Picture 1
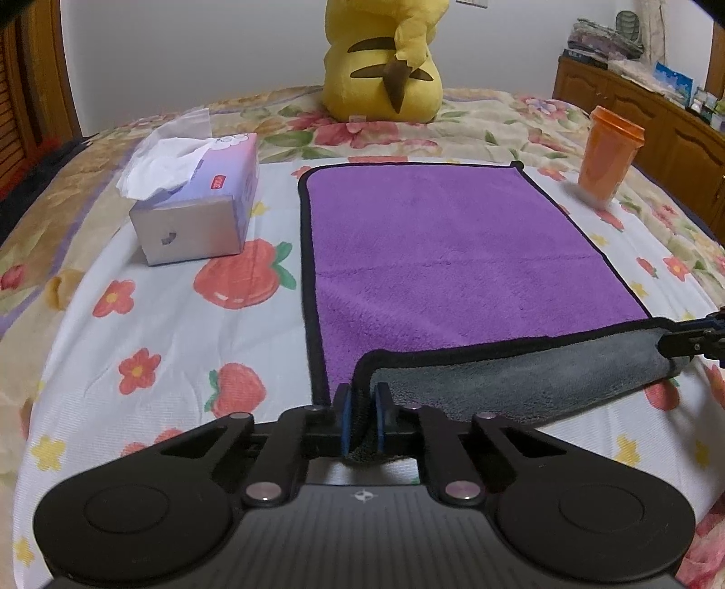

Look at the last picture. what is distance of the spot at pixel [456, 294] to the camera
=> Approximately 233 millimeters.
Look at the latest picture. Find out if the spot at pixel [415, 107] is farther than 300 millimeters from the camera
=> Yes.
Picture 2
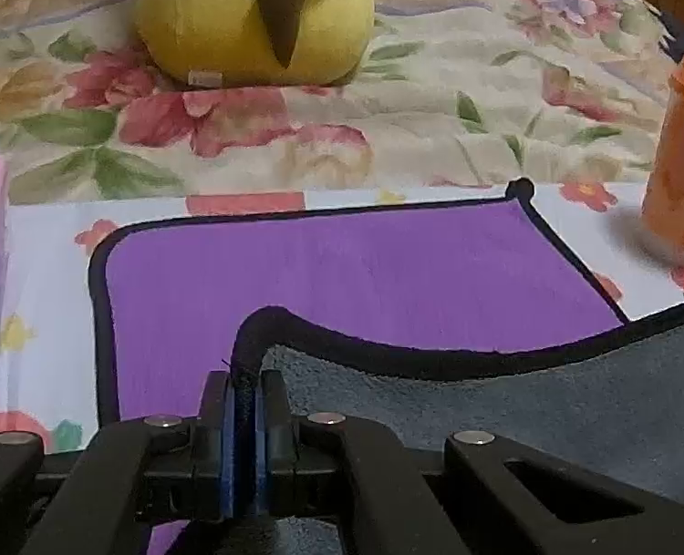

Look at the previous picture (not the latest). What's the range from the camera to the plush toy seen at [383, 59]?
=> It's roughly 468 millimeters from the lens.
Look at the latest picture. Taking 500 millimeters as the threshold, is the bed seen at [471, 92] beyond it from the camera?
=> Yes.
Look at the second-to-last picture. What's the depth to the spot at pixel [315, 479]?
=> 147 millimeters or so.
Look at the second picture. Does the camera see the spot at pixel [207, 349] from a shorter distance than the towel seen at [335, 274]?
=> Yes.
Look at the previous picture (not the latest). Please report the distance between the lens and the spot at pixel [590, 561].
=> It's 33 millimeters away.
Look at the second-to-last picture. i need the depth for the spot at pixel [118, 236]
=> 269 millimeters, roughly.
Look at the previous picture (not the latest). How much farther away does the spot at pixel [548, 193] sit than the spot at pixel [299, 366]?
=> The spot at pixel [548, 193] is farther by 187 millimeters.
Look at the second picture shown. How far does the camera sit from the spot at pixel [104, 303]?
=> Somewhere near 329 millimeters.
